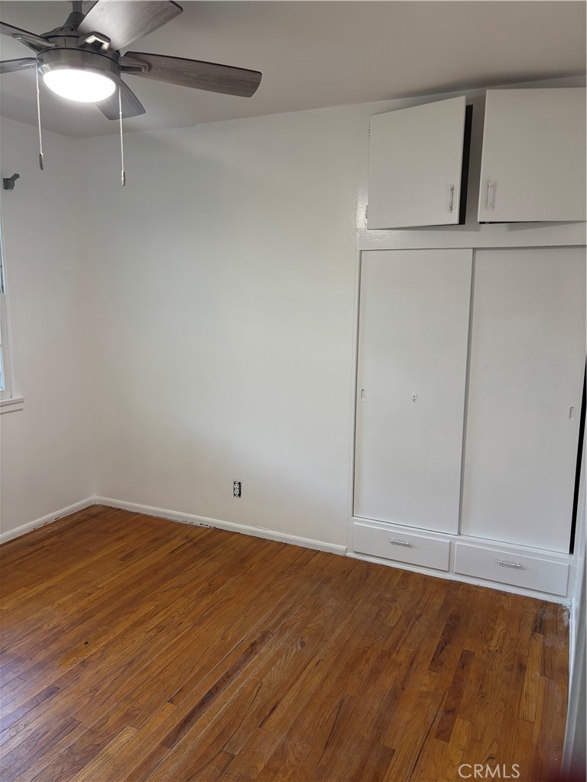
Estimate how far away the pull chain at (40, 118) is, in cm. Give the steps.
Endpoints: (37, 65), (41, 170)
True size: about 30.4 cm
Apparent size = sqrt((41 - 37)^2 + (170 - 65)^2) = 105 px
Focal length: about 590 px
Distance = focal length * true size / apparent size = 590 * 30.4 / 105 = 170.8 cm
